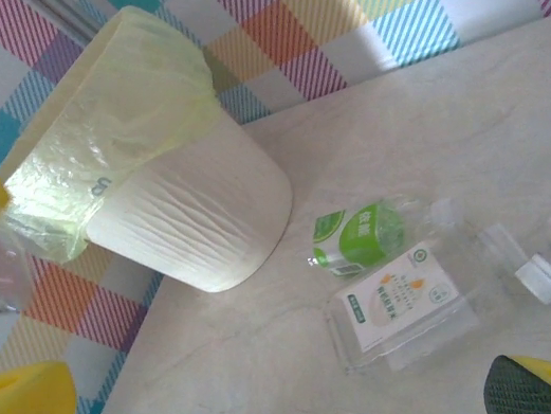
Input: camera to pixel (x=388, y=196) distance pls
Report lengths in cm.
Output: 46.9 cm
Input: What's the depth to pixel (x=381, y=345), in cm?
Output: 31.9 cm
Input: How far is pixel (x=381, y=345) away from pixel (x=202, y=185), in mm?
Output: 259 mm
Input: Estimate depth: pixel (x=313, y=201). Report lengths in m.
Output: 0.553 m
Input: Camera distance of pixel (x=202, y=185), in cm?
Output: 47.0 cm
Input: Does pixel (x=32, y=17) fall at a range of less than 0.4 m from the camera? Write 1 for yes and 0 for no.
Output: 0
